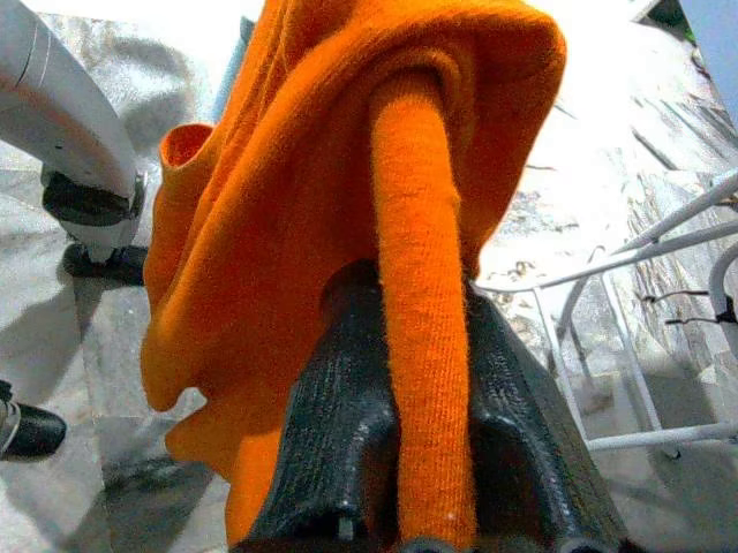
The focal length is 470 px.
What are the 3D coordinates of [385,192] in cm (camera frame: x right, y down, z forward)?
(0.2, -1.1, 6.3)

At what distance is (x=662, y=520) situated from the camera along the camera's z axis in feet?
3.329

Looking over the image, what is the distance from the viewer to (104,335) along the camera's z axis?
75.8cm

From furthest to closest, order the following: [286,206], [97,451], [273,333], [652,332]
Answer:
[652,332], [97,451], [273,333], [286,206]

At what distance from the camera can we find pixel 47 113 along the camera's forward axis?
1.186 feet

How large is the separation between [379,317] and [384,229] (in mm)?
13

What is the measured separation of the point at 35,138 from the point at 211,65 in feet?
2.333

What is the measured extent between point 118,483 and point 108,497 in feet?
0.067

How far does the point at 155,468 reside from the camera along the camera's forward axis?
28.63 inches

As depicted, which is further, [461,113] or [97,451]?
[97,451]

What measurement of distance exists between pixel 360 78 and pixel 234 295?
0.061m

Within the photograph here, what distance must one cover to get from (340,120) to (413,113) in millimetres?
14

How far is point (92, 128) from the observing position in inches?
16.16

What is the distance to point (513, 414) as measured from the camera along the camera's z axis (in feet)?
0.179

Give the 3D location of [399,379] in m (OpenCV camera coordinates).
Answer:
(0.004, 0.013, 0.057)

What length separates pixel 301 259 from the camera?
0.100 m

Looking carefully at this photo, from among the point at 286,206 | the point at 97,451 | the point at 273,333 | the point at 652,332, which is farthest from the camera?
the point at 652,332

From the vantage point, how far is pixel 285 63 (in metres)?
0.084

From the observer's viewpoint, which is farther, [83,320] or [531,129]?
[83,320]

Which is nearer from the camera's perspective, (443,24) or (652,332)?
(443,24)

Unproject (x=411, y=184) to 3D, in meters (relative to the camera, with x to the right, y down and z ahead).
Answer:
(0.006, -0.011, 0.062)

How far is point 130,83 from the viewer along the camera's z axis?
92.5 centimetres
